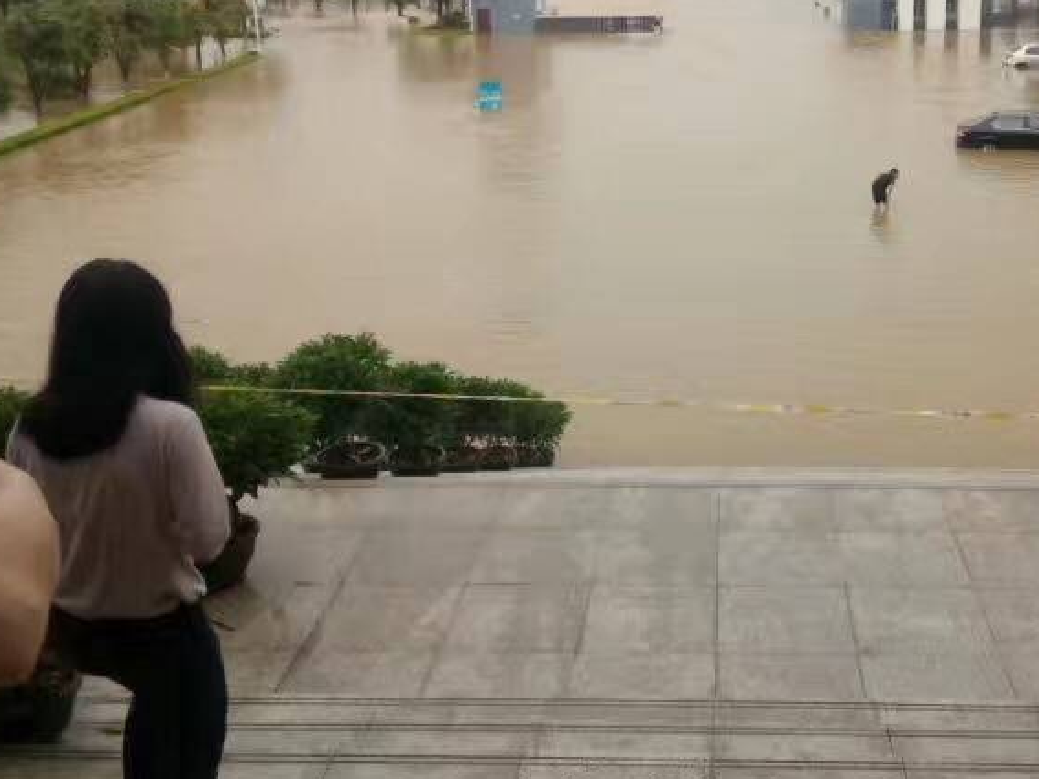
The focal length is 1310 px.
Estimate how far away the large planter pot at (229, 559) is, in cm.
500.8
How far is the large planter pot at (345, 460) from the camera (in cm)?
656.2
